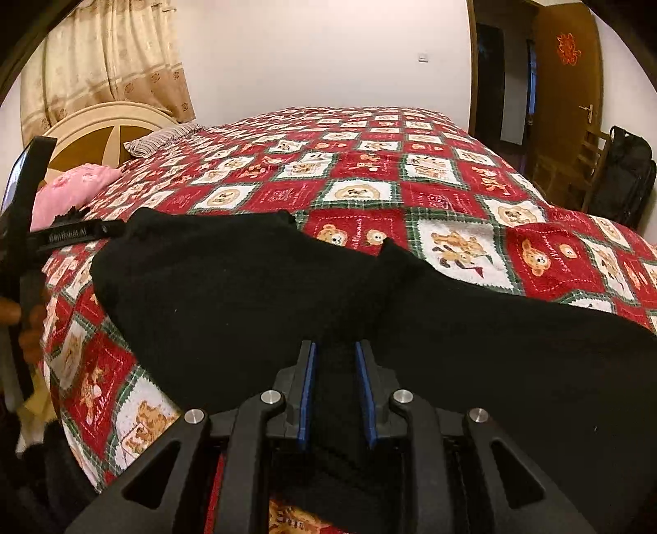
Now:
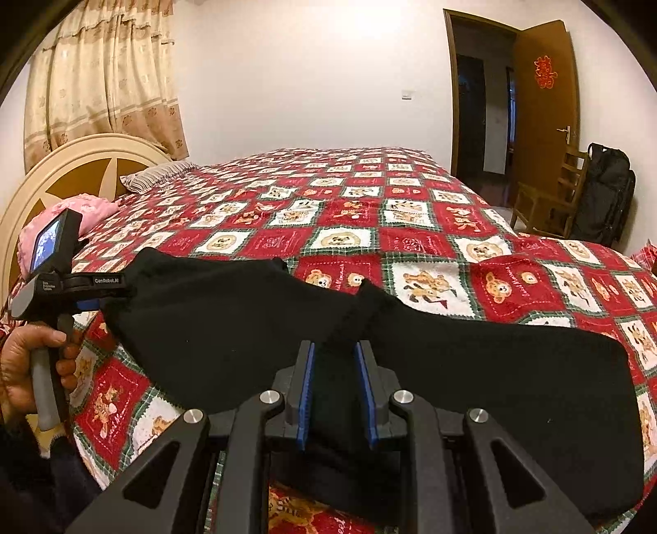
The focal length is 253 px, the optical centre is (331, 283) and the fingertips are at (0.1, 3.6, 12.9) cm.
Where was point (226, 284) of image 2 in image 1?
[222, 240]
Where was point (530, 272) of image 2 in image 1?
[568, 245]
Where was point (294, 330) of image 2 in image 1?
[300, 301]
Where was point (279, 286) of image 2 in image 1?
[284, 245]
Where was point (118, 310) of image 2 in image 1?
[105, 278]
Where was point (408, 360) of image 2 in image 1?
[429, 343]
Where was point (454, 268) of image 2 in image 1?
[488, 230]
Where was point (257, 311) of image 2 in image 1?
[257, 272]
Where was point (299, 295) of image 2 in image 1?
[308, 258]
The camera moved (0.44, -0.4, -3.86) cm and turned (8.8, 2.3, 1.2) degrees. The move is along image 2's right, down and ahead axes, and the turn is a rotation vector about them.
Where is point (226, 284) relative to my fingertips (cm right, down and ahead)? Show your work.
In image 1: (222, 240)
Lens distortion: small
Corrected for the turn = (222, 240) rotated by (-8.8, -2.3, -1.2) degrees = (211, 281)
Disparity in x = 211 - 226 = -15 px
Pixels from centre = 211 - 331 = -120 px
Depth = (focal length * move right - pixels from centre * move ahead) / disparity = (253 * 0.44 - (-120) * (-3.86)) / (-15) = (111.32 - 463.2) / (-15) = -351.88 / (-15) = 23.5 cm
Right of the camera: about -10.4 cm
Down from the camera: about 0.1 cm
From the fingertips = (right, down, depth) - fingertips = (-10.4, 0.1, 23.5) - (0.1, 3.6, 12.9) = (-10.5, -3.5, 10.6) cm
Would closing now pinch that exact spot? no
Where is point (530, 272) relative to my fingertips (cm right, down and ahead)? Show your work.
In image 1: (568, 245)
Lens distortion: too large to triangulate
Estimated depth: about 20.9 cm
Right of the camera: about 21.3 cm
Down from the camera: about -1.1 cm
From the fingertips = (right, down, depth) - fingertips = (21.3, -1.1, 20.9) - (0.1, 3.6, 12.9) = (21.2, -4.7, 8.0) cm
Would closing now pinch that exact spot? no
